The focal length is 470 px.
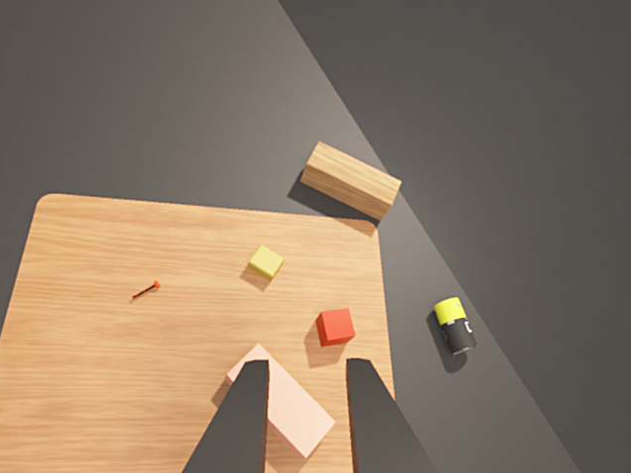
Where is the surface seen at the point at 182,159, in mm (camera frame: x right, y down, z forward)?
(-143, -84, 506)

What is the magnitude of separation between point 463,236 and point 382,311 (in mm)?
968

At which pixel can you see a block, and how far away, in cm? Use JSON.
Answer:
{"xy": [289, 407], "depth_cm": 39.3}

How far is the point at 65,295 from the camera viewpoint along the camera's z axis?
41.5cm

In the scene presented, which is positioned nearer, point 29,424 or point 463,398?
point 29,424

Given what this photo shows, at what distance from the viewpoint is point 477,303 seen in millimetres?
1282

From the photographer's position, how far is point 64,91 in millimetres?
511

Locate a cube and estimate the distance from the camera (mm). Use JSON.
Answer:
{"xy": [334, 327], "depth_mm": 430}

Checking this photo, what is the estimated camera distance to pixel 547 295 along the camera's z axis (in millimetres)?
1346

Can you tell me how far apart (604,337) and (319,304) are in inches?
47.07

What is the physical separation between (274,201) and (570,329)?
44.74 inches

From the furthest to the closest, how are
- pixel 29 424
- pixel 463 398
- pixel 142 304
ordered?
1. pixel 463 398
2. pixel 142 304
3. pixel 29 424

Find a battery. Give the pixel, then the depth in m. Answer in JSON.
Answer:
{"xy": [455, 326], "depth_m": 0.463}

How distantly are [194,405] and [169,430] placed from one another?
0.089 feet

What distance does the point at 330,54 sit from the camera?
5.225ft

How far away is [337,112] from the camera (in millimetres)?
587

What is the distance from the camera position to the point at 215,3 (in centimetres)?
62.7

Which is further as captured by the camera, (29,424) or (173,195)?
(173,195)

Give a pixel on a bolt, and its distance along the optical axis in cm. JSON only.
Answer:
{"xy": [148, 289], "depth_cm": 42.9}

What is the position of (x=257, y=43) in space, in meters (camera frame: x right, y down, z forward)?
(-0.075, -0.250, 0.610)

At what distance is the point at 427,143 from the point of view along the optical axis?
1.508m
